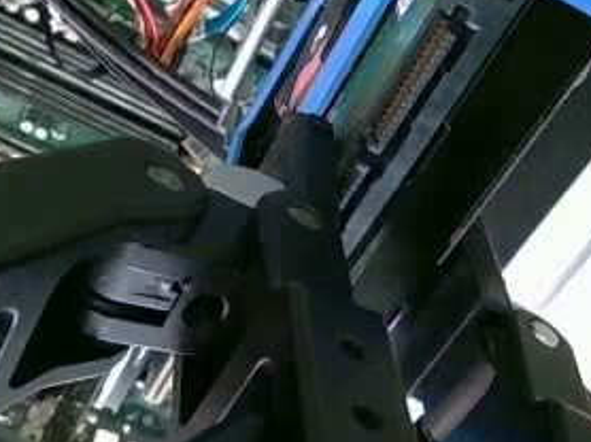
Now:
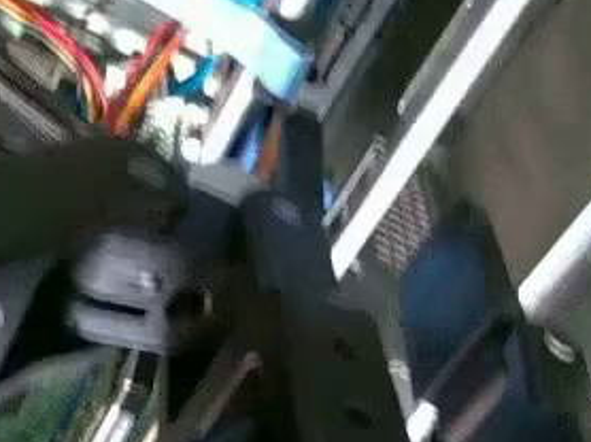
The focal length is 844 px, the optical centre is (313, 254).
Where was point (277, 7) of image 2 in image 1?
out of view
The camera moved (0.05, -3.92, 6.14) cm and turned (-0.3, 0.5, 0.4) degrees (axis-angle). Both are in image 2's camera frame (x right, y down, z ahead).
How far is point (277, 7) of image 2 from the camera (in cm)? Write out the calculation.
In image 1: out of view, so can't triangulate
Estimated depth ≈ 18.2 cm
